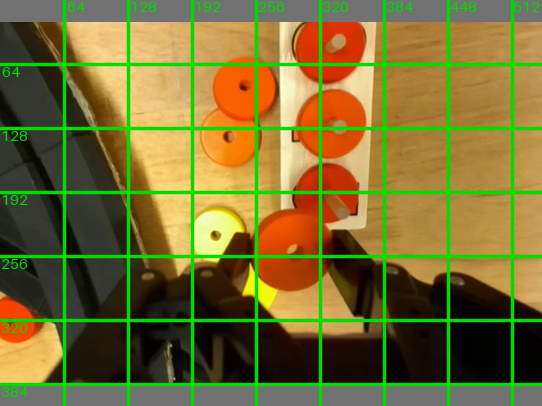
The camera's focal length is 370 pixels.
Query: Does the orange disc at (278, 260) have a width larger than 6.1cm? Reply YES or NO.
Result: NO
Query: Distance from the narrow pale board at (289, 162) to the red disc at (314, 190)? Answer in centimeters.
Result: It comes to 2.4cm.
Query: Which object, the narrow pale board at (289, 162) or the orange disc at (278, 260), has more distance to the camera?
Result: The narrow pale board is further.
